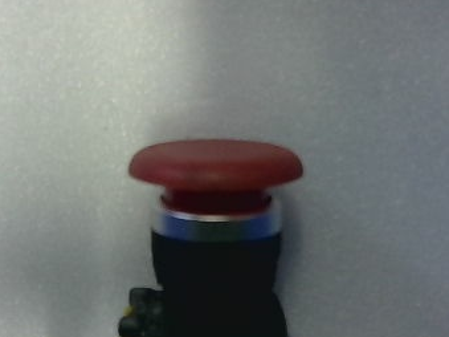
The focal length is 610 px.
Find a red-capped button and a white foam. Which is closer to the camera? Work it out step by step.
Red-capped button: pixel (215, 174), depth ≈ 12.3 cm
White foam: pixel (352, 21), depth ≈ 15.3 cm
Compare the depths: 12.3 < 15.3
Answer: red-capped button
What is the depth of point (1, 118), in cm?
15.9
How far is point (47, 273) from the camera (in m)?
0.16
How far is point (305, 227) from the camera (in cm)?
15.8
